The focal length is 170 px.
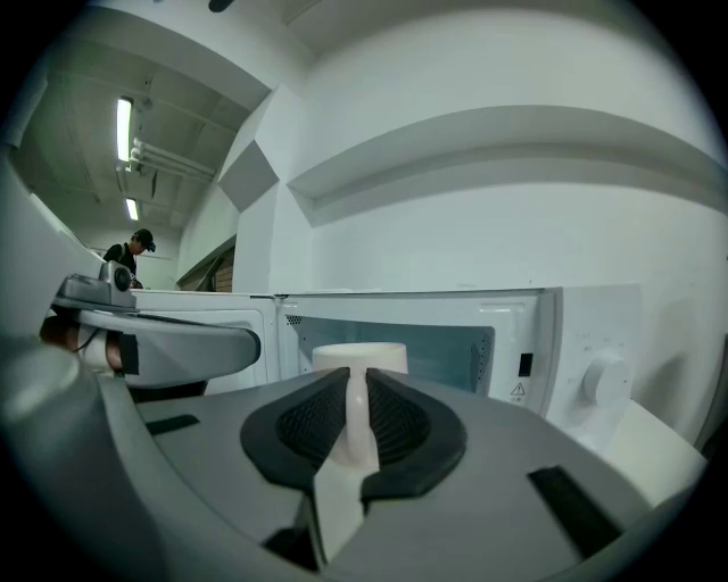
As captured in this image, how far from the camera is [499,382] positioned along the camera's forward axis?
4.96 inches

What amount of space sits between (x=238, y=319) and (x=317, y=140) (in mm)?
711

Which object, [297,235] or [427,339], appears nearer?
[427,339]

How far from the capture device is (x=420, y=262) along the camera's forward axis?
0.505 metres

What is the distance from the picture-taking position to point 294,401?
63 millimetres

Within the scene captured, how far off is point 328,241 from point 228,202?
1.190 m

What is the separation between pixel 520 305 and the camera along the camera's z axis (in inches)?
4.65

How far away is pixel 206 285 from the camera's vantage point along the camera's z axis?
85.1 centimetres

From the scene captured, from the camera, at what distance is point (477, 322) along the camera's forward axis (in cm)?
13.7

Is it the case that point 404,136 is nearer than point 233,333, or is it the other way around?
point 233,333

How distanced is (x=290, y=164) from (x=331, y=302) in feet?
2.390

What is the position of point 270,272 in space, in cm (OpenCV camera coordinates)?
(-33.2, -5.1, 56.8)

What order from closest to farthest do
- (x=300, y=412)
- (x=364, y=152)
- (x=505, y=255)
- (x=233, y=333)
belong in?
(x=300, y=412) → (x=233, y=333) → (x=505, y=255) → (x=364, y=152)

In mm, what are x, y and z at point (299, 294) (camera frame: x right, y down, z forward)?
(-94, 12, 244)

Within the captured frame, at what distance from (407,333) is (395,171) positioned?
0.562 m

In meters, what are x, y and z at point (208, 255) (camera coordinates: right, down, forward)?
(-1.493, -0.303, 1.317)

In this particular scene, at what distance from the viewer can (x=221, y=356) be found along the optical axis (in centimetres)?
7.5

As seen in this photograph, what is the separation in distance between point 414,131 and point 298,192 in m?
0.520

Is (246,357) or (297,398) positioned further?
(246,357)

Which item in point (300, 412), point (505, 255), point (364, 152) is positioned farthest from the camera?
point (364, 152)

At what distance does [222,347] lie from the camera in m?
0.076

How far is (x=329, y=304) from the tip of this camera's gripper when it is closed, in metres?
0.121

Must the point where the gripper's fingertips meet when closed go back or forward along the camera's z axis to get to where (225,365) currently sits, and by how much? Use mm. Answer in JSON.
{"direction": "back", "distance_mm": 31}

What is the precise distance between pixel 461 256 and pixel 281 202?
26.49 inches

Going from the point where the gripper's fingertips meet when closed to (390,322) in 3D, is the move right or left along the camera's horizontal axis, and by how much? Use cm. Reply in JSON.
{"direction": "right", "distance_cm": 3.6}

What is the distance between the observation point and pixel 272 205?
60.3 cm

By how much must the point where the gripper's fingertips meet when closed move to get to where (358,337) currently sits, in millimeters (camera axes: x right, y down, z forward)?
(-5, 86, 355)
